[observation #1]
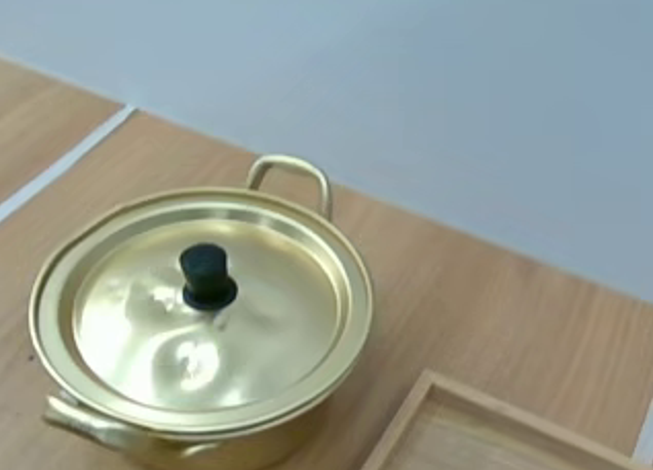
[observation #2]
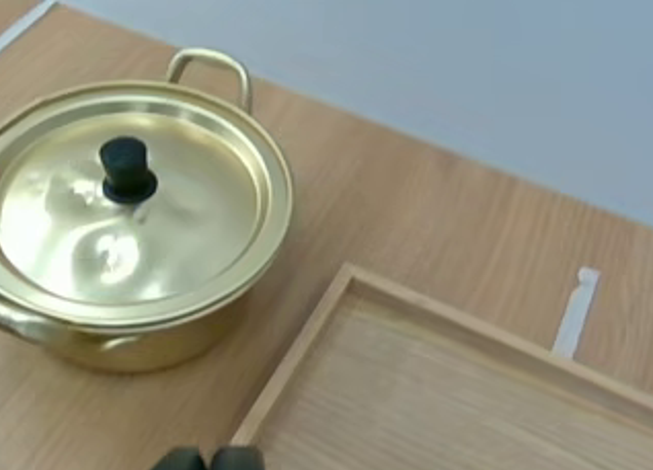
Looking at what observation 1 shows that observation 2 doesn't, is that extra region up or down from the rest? up
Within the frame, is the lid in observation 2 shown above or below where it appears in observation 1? above
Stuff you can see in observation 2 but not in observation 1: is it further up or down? down
